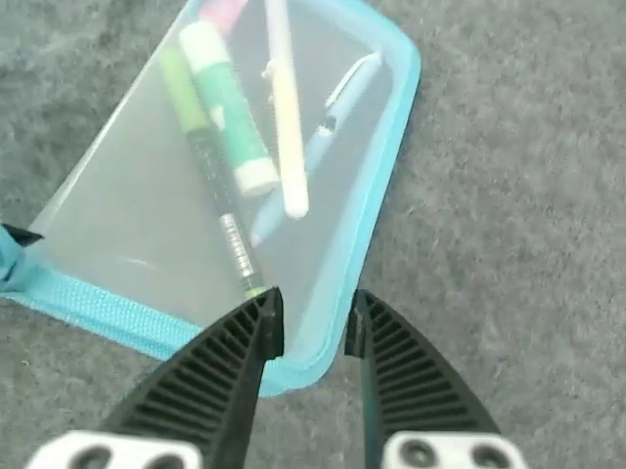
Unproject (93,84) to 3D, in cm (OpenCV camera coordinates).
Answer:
(-11.1, -7.5, 23.0)

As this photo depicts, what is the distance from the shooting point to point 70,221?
22.2 centimetres

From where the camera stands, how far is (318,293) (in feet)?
0.802

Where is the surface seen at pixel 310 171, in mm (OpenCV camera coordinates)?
(1, -33, 250)

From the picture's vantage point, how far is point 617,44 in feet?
0.992

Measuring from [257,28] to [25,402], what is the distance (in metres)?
0.227

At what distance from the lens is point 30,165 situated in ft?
0.725

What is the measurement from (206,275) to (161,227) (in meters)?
0.034

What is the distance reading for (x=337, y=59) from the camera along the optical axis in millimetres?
261

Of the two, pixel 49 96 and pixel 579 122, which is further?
pixel 579 122

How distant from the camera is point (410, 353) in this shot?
0.104 meters

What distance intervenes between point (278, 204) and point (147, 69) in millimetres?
99

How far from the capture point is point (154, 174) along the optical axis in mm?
233

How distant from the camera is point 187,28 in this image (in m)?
0.243

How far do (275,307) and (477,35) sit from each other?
0.790ft

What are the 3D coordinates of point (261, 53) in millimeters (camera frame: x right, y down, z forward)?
(-26, -100, 252)

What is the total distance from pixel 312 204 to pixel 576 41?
21.4cm

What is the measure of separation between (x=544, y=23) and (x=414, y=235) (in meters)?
0.169

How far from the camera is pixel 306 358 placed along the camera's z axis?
9.34 inches

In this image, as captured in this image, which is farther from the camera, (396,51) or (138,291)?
(396,51)
